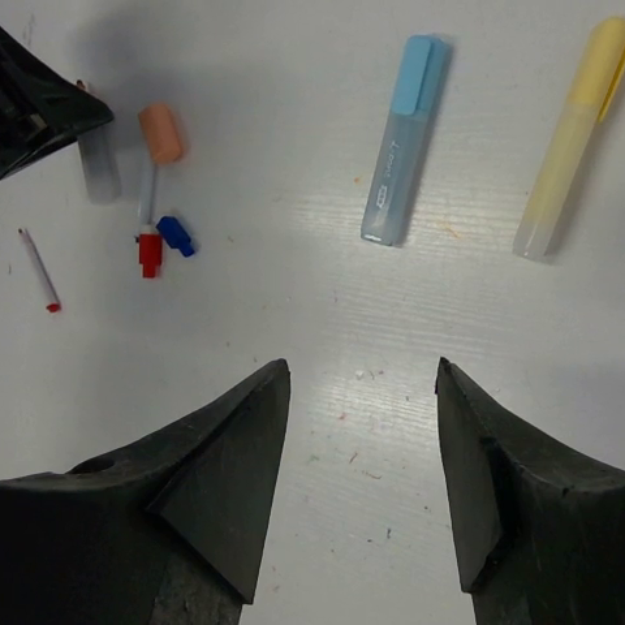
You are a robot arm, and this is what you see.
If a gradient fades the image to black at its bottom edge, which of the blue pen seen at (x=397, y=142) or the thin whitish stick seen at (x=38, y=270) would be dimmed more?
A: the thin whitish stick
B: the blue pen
A: the thin whitish stick
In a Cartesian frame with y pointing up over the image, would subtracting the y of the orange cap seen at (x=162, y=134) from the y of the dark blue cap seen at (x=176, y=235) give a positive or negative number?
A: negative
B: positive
A: negative
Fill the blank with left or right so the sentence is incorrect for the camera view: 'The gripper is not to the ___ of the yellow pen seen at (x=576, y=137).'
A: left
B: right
A: left
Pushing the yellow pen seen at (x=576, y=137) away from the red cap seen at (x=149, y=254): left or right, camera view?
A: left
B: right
B: right
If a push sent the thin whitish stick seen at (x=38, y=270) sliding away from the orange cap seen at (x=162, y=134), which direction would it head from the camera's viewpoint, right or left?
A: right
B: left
B: left
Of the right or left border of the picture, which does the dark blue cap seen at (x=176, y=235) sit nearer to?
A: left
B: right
A: left
